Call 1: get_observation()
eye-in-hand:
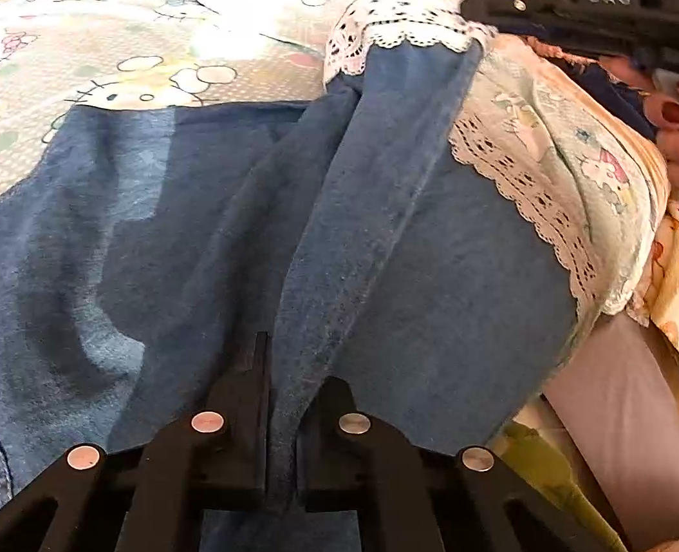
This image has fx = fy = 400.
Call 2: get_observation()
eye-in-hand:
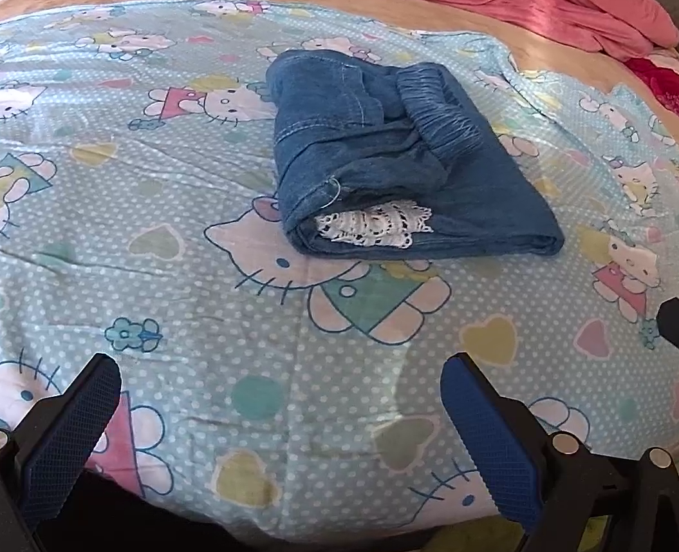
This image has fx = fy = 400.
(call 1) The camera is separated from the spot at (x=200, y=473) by seven centimetres.
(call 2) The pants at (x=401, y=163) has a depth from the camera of twenty centimetres.
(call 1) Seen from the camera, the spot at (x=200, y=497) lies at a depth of six centimetres.
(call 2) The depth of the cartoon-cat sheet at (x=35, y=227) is nineteen centimetres.
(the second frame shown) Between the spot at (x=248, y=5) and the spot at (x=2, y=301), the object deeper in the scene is the spot at (x=248, y=5).
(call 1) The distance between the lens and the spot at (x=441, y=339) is seventeen centimetres.
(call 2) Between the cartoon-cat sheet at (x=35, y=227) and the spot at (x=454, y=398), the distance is twenty-four centimetres.
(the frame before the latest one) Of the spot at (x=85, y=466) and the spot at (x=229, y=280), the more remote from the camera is the spot at (x=229, y=280).
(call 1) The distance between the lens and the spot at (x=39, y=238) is twelve centimetres.
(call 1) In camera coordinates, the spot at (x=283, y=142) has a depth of nineteen centimetres.
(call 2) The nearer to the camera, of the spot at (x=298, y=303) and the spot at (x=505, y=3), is the spot at (x=298, y=303).
